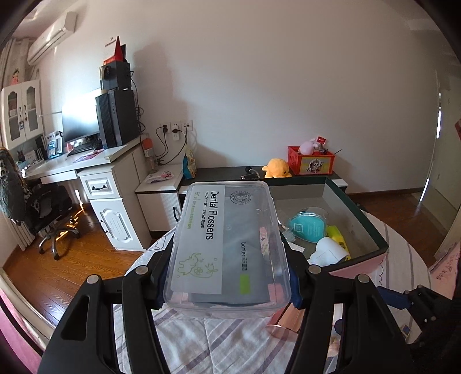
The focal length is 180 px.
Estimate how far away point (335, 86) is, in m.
1.075
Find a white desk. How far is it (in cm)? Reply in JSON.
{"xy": [95, 173], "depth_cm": 80.9}
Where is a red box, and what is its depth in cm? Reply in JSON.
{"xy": [311, 161], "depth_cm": 116.7}
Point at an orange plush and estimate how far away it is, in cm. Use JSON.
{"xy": [277, 168], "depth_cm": 110.9}
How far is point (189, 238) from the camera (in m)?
0.086
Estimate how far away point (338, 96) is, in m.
1.114
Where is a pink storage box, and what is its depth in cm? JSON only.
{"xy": [360, 260], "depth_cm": 16.7}
